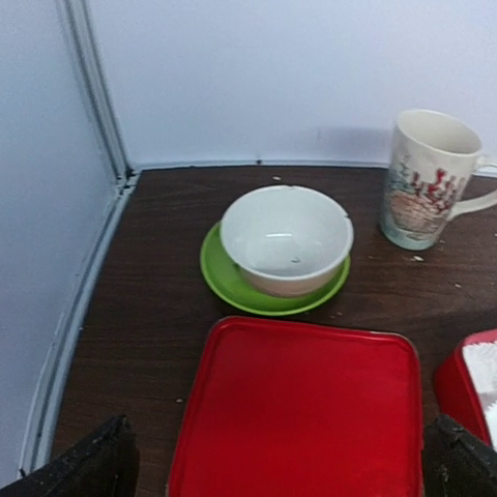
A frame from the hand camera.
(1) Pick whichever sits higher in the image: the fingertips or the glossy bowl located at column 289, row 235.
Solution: The glossy bowl located at column 289, row 235
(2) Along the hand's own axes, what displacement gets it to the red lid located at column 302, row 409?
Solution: Right: 20 mm, down: 136 mm, forward: 130 mm
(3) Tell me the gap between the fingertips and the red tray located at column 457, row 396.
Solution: 208 mm
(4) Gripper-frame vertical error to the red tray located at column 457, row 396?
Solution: Down: 109 mm
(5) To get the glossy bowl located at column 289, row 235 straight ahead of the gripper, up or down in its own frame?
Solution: Down
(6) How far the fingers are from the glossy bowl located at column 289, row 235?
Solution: 276 mm
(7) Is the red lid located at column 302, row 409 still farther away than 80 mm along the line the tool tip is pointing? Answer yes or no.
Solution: Yes
